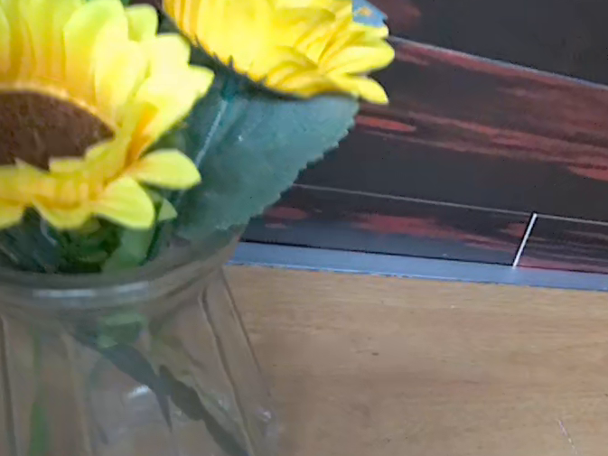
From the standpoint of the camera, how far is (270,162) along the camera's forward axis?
196 mm

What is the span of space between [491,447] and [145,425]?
0.667 feet

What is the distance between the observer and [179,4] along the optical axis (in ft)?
0.649

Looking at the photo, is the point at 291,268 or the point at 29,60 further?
the point at 291,268

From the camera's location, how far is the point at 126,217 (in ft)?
0.584

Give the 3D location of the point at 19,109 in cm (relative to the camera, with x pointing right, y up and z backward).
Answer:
(-6.3, 2.5, -19.3)

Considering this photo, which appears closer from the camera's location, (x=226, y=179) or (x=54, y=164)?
(x=54, y=164)

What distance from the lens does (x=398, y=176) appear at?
1.434ft

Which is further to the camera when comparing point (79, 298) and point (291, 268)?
point (291, 268)

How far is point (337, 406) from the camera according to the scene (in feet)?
1.224

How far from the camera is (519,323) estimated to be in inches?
16.79

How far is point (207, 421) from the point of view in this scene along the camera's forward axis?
274mm

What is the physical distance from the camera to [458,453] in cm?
35.0

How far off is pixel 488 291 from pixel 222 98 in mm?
301

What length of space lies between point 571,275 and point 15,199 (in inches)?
16.27

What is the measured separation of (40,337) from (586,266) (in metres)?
0.410

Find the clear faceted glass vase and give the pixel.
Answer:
[127, 433]

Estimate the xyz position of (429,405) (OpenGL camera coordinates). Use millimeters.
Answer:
(74, -104, -375)
